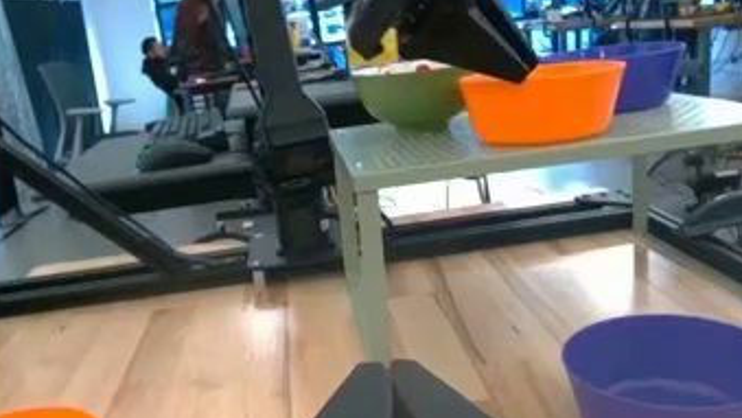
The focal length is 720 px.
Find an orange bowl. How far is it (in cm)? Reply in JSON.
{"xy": [550, 110], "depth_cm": 48.3}
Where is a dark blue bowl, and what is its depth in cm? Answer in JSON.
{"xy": [651, 57], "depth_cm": 57.0}
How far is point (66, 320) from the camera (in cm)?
71.8
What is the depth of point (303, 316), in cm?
65.0
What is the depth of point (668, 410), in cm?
36.4
